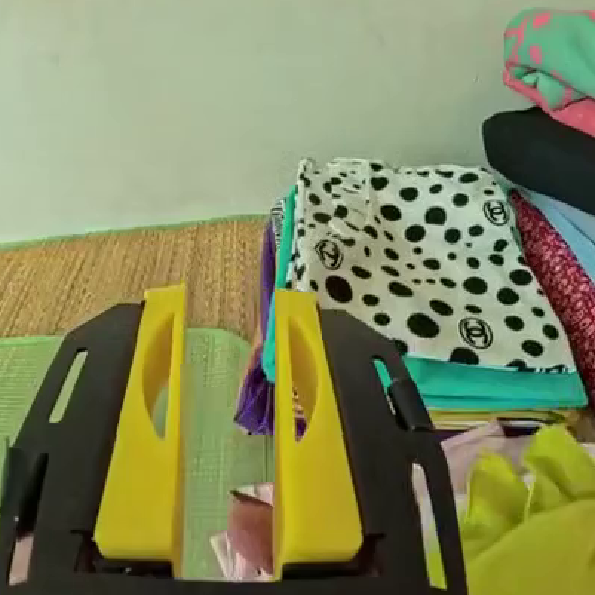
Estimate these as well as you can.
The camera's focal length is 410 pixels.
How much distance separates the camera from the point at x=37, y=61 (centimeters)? Approx. 53.5 centimeters
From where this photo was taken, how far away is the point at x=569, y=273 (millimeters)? Approx. 471 millimeters
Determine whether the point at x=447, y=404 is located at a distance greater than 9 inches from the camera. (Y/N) Y
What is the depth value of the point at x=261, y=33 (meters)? Approx. 0.563 meters
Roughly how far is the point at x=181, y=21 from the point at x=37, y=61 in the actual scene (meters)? Approx. 0.256 meters
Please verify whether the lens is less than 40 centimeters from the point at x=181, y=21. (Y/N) N
